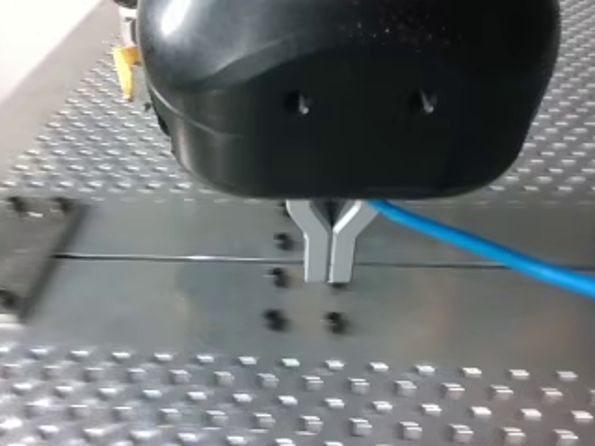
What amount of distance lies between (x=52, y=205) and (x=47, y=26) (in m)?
1.33

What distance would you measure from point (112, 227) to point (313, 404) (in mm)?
173

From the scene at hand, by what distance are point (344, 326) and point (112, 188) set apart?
0.630 feet

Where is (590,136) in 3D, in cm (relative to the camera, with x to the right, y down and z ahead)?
(20.2, -5.9, 39.7)

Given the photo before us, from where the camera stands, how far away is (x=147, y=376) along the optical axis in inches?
9.98

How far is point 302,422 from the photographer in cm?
23.2

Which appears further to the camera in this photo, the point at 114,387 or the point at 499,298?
the point at 499,298

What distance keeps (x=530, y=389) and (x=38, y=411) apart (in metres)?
0.21

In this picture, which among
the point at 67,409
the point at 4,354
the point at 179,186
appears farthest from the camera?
the point at 179,186

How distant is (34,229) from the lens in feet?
1.10

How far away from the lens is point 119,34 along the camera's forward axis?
1.946 ft

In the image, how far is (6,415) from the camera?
0.24 metres

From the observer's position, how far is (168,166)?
1.286 feet

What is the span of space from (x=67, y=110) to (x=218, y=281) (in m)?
0.25

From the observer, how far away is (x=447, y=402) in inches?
9.34

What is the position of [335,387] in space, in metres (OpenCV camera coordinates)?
(0.017, 0.072, 0.245)

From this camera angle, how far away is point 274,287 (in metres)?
0.29

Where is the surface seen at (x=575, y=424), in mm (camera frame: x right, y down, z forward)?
(112, 81, 227)

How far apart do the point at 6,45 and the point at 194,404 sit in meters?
1.57

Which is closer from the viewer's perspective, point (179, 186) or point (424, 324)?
point (424, 324)

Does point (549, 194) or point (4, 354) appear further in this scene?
point (549, 194)

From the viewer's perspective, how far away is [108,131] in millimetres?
434

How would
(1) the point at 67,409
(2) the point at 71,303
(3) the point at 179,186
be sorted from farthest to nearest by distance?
(3) the point at 179,186, (2) the point at 71,303, (1) the point at 67,409
